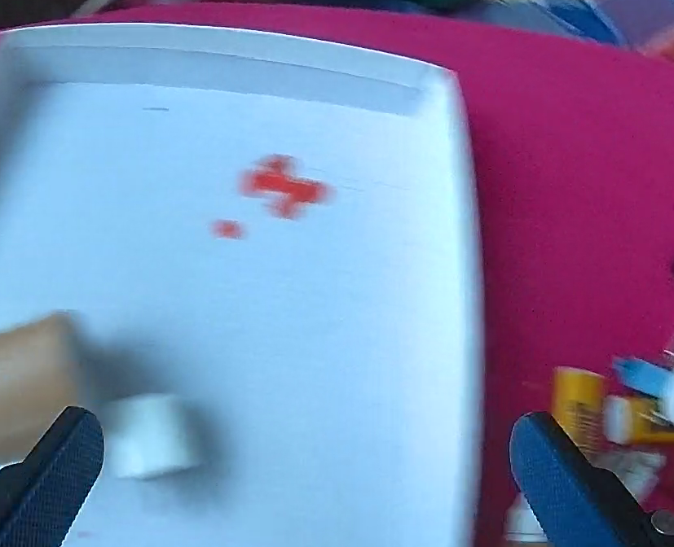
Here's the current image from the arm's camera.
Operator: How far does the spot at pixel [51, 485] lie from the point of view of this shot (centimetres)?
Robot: 7.6 centimetres.
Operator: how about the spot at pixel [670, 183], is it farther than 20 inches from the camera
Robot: No.
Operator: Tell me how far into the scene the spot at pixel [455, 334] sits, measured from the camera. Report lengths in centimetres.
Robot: 18.9 centimetres.
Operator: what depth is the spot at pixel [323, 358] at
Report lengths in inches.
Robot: 8.2 inches.
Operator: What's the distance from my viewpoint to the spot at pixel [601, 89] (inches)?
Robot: 12.5 inches.
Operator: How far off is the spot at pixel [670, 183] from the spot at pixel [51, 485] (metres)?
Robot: 0.374 metres.
